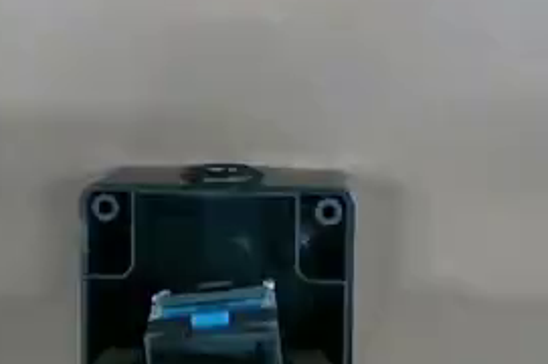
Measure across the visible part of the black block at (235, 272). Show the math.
Physical size ≈ 7.1 cm
Opposite edges: (82, 271), (353, 274)
Size in the image = √((353 − 82)² + (274 − 271)²) = 271 px
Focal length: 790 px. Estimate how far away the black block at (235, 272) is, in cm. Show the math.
Depth = focal length × physical size / size in the image = 790 × 7.1 / 271 = 20.7 cm
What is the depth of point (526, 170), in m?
0.231
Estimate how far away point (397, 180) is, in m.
0.234
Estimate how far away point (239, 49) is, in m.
0.235
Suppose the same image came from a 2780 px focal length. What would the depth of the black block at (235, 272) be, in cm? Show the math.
Depth = focal length × physical size / size in the image = 2780 × 7.1 / 271 = 72.8 cm
